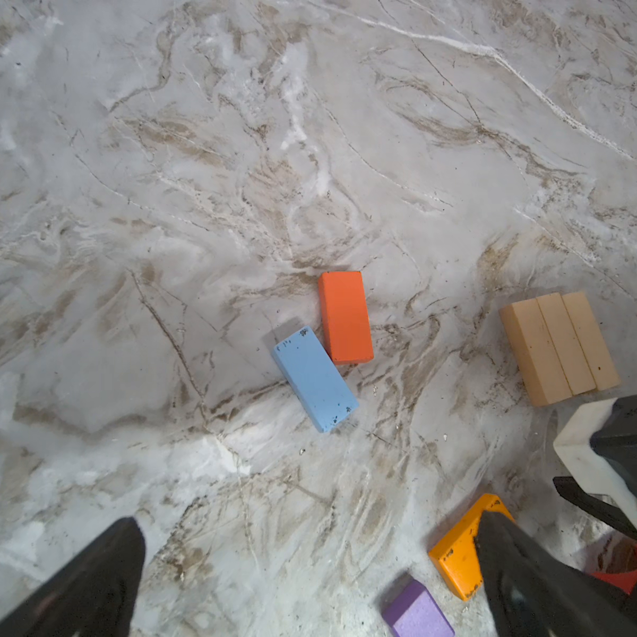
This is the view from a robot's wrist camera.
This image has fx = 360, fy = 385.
left or right of the jaws: the orange block at 341,286
Answer: right
Report the depth value at the blue block at 309,370. (in m)
Answer: 0.233
Where along the depth axis is the orange block at 341,286, counting from the camera in m?
Answer: 0.252
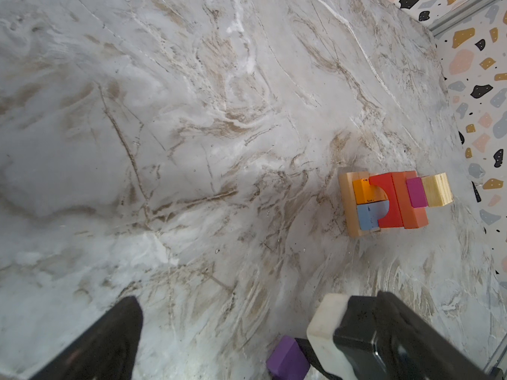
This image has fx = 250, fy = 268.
left or right of the jaws: the long red-orange block at 382,181
Answer: right
Report the depth value at the orange block at 414,217. (in m)
Answer: 0.279
Where along the depth axis is the long red-orange block at 382,181, counting from the camera in m?
Answer: 0.308
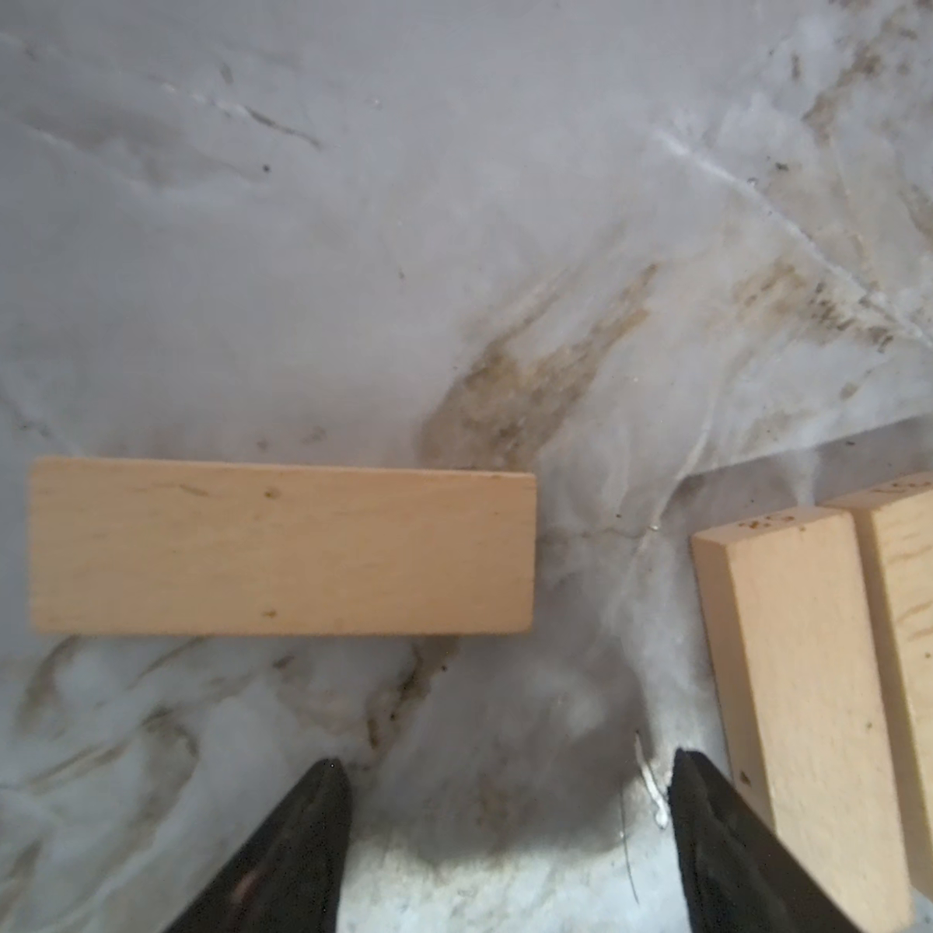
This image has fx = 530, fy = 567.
left or right of the jaws: the tan plank at 165,549
Answer: left
Report the depth value at the tan plank at 165,549. (in m)
Answer: 0.079
